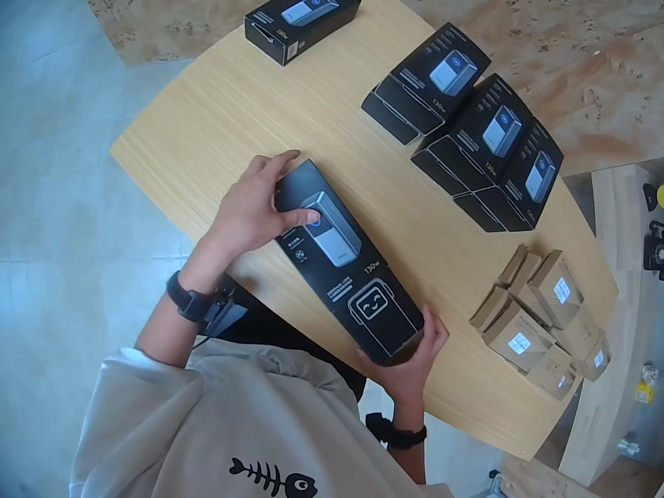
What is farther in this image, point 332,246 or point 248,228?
point 332,246

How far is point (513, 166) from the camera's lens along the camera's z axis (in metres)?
0.372

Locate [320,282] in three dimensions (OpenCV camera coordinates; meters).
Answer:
(-0.015, 0.043, 0.383)

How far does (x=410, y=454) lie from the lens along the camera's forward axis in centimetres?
40.0

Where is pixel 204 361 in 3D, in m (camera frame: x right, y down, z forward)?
(-0.207, 0.175, 0.417)

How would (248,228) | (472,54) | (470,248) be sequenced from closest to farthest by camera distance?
(248,228) < (472,54) < (470,248)

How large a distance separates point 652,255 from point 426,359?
1.120 meters

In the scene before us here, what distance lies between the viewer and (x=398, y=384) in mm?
411

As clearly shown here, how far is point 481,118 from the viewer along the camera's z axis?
36.2cm

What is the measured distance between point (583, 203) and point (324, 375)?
1.304 metres

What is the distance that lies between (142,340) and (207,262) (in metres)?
0.138

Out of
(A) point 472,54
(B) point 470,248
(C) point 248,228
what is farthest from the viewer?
(B) point 470,248

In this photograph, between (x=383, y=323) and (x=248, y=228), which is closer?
(x=248, y=228)

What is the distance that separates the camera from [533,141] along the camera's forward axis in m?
0.382

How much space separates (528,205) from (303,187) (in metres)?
0.331

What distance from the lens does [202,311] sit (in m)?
0.328

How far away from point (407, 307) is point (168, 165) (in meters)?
0.413

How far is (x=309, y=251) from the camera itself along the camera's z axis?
381 mm

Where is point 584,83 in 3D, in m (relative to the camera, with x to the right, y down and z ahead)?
(1.085, -0.757, 0.806)

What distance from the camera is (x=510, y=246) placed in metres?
0.517

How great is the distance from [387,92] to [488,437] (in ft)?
2.437

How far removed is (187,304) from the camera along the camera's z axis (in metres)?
0.298
